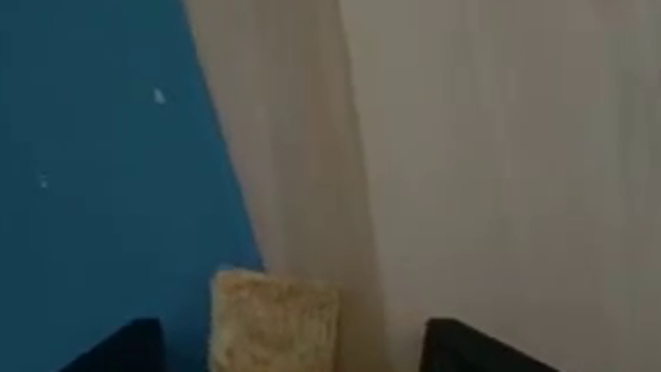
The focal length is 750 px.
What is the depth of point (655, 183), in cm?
10.6
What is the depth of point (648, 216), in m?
0.11
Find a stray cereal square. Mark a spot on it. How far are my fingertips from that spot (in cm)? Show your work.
Where the fingertips would meet: at (308, 363), depth ≈ 11.0 cm
Stray cereal square: at (271, 326), depth ≈ 10.5 cm
Forward = object depth - fingertip depth = 10.5 - 11.0 = -0.5 cm
Right of the fingertips ≈ -0.6 cm
Down from the fingertips ≈ -0.6 cm
Total distance = sqrt(forward^2 + right^2 + down^2) = sqrt((-0.5)^2 + (-0.6)^2 + (-0.6)^2) = 1.0 cm
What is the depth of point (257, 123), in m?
0.12
